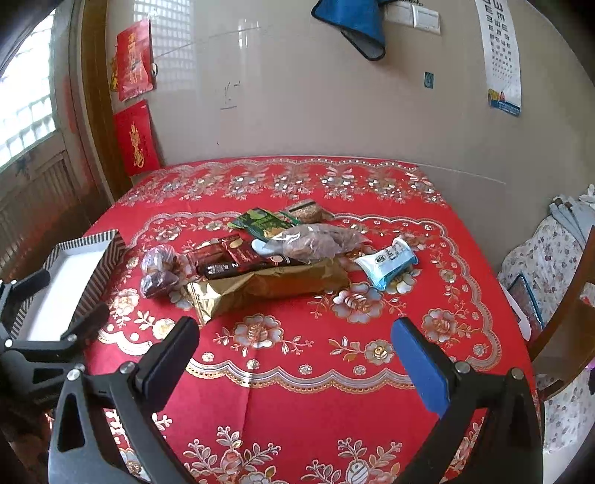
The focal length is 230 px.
[INFO] depth at the surface at x=434, y=264: 28 cm
[INFO] less depth (the surface at x=315, y=416 vs the surface at x=283, y=309): the surface at x=315, y=416
[INFO] depth at the surface at x=480, y=226: 67 cm
[INFO] the surface at x=182, y=232 camera depth: 36 cm
[INFO] est. distance the surface at x=259, y=420 to the surface at x=480, y=226: 94 cm
